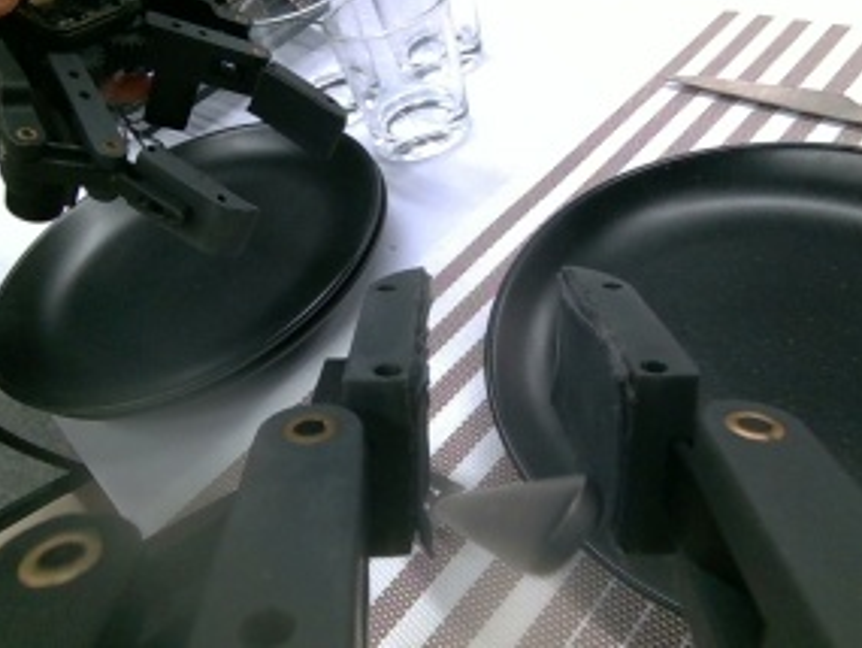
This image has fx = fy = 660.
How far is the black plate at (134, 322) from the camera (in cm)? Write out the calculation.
Real span ≈ 20.1 cm
Opposite edges: (1, 386), (373, 164)
Span in the image = √((373 - 1)² + (386 - 164)²) = 433 px
Distance from the camera = focal length × real span / span in the image = 660 × 20.1 / 433 = 30.6 cm
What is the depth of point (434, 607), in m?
0.214
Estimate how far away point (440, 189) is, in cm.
37.4
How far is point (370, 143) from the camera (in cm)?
42.7
